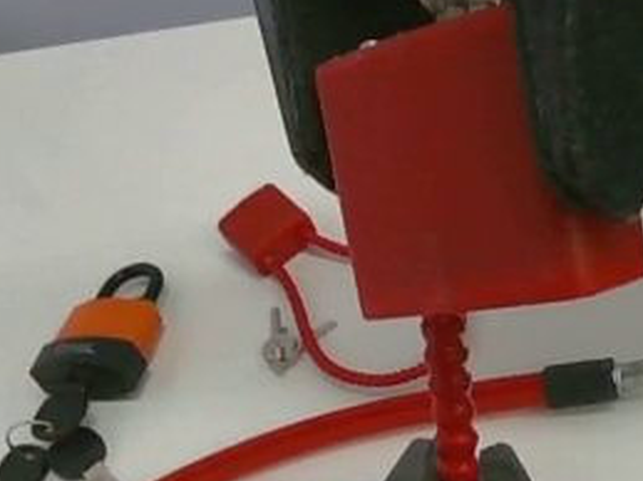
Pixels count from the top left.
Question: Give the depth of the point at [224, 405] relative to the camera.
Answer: 40.3cm

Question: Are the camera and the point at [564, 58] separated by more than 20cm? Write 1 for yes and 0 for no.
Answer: 0

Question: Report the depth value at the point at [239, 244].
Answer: 44.8cm

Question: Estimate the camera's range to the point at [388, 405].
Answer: 36.0cm

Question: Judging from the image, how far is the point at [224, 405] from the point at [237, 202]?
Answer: 12.8cm

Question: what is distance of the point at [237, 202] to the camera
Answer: 49.8cm

